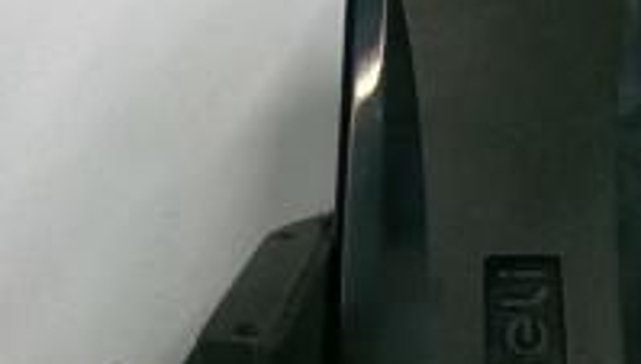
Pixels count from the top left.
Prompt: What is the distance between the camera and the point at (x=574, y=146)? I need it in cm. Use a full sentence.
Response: The estimated depth of the point at (x=574, y=146) from the camera is 8.3cm.

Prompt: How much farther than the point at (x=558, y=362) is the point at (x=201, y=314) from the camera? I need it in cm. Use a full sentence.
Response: Measured from the camera, the point at (x=201, y=314) sits behind the point at (x=558, y=362) by 6.7cm.

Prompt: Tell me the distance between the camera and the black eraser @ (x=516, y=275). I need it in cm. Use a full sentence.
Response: The photo places the black eraser @ (x=516, y=275) at a depth of 7.8cm.

